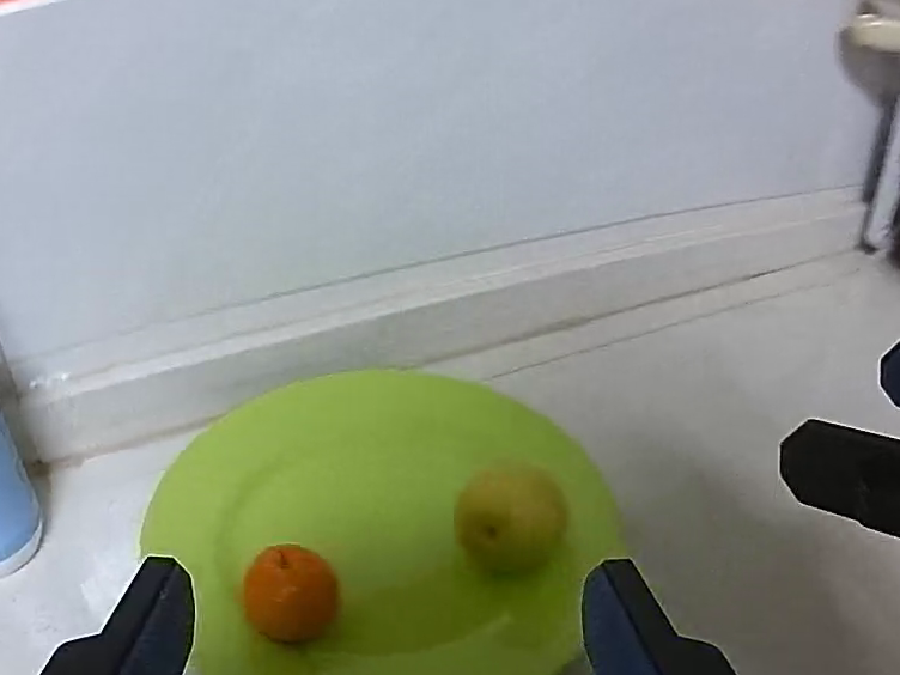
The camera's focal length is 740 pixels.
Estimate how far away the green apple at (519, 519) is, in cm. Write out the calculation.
Physical size ≈ 4.9 cm
Edge pixels: (455, 519), (567, 519)
Size in pixels = 567 - 455 = 112 px
Distance = focal length × physical size / size in pixels = 740 × 4.9 / 112 = 32.4 cm
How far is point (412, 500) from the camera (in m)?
0.362
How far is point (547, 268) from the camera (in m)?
0.467
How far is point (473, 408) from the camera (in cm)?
39.9
